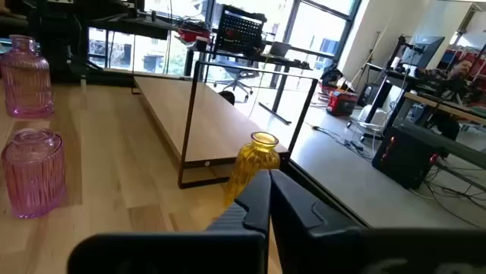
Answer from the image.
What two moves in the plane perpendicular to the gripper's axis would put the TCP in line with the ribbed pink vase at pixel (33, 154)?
21.9 centimetres left, 4.4 centimetres down

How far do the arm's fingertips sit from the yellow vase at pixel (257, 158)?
~19.6 centimetres

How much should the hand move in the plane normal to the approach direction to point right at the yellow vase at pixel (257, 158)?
0.1 centimetres right, 7.6 centimetres down

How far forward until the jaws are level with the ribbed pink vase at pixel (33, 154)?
~11.9 centimetres

